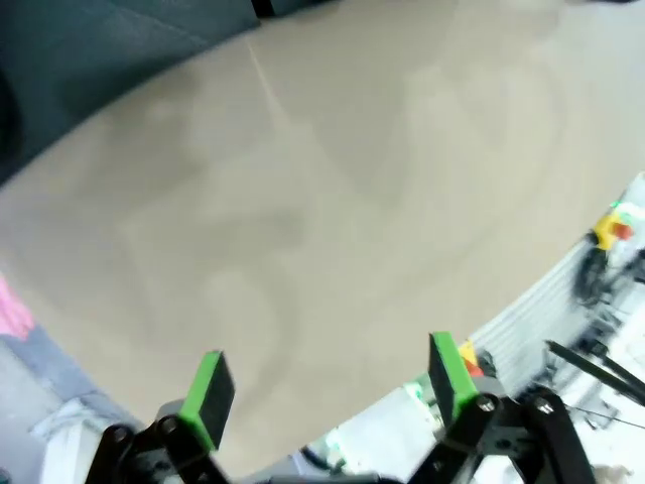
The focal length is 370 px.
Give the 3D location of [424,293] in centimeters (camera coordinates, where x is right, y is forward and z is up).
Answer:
(9.9, 34.6, -4.4)

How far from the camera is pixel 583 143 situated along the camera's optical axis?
368mm

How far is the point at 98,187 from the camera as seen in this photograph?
0.676ft

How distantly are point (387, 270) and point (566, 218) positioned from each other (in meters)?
0.281

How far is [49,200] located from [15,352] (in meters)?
1.374

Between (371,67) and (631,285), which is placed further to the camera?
(631,285)

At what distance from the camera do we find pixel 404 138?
10.88 inches

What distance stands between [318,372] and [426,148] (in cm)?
22.4

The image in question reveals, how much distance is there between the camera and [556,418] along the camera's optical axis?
79mm

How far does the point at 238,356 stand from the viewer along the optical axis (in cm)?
29.3

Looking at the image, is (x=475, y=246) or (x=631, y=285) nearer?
(x=475, y=246)

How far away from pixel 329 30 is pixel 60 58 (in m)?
0.175

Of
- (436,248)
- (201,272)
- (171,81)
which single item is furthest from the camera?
(436,248)

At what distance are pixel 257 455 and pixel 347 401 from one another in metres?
0.115

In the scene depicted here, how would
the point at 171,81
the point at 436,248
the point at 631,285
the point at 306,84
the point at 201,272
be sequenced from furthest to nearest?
1. the point at 631,285
2. the point at 436,248
3. the point at 201,272
4. the point at 306,84
5. the point at 171,81

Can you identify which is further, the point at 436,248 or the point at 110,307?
the point at 436,248

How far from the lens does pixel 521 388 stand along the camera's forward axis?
813mm

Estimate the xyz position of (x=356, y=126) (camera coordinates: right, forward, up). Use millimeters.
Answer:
(24, 258, 90)

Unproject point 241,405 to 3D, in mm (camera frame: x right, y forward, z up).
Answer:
(-77, 313, -147)

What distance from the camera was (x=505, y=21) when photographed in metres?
0.268

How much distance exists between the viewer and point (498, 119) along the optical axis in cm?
30.4

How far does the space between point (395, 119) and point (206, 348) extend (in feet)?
0.774

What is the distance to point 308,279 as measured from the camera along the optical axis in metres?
0.291
